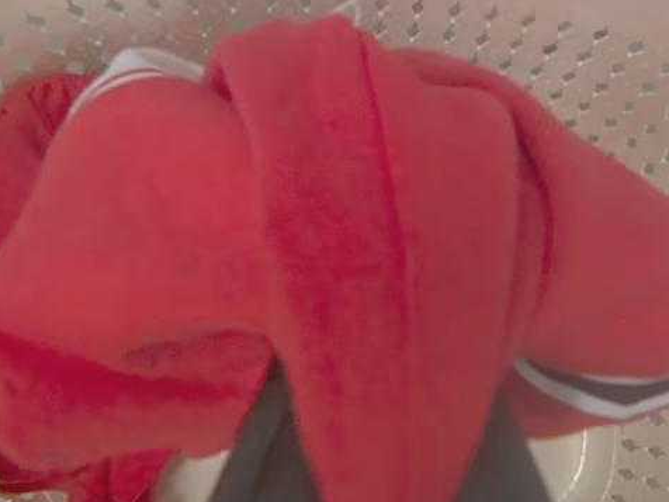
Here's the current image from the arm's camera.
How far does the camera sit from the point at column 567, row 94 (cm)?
26.2 cm.
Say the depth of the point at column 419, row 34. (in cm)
23.9 cm.
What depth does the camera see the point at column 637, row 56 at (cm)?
22.8 cm.
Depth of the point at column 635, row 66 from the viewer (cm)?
23.2 cm.
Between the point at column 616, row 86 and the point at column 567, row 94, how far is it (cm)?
2.1 cm.
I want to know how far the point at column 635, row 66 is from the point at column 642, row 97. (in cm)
1.7 cm.
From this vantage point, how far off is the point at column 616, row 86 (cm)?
24.6 cm.
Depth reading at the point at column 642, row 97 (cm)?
24.4 cm.
